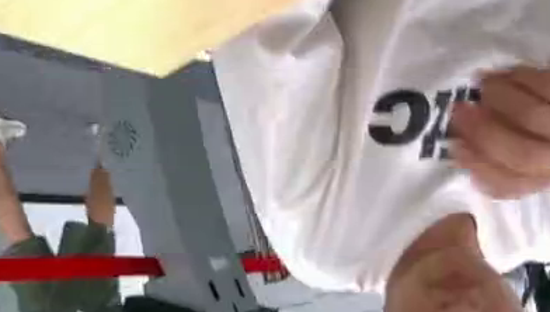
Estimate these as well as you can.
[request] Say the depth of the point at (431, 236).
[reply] ~0.625 m.
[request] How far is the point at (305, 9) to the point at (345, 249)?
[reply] ~0.244 m.
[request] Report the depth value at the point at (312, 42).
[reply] ~0.573 m.
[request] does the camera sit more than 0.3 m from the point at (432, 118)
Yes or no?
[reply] Yes.
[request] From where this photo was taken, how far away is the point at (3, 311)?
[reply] ~3.181 m.
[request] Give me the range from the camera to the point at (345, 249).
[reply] ~0.639 m.
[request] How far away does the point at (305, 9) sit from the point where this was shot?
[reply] ~0.567 m.
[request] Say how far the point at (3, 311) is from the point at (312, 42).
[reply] ~3.180 m.
